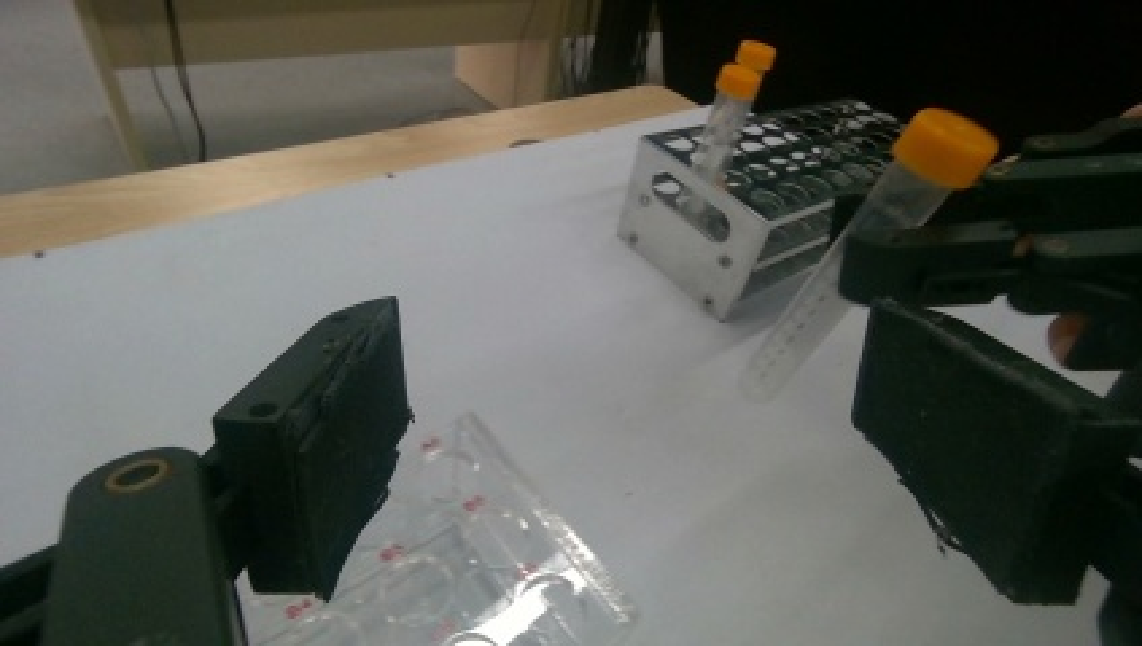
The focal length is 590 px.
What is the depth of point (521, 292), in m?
0.345
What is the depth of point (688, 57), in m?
1.428
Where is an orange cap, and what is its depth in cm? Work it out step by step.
Location: (946, 146)
Endpoints: (910, 124), (982, 172)
Apparent size = sqrt((982 - 910)^2 + (172 - 124)^2) = 87 px
Physical size: about 2.1 cm
Distance = focal length * physical size / apparent size = 590 * 2.1 / 87 = 14.2 cm
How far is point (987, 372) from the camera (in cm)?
7.2
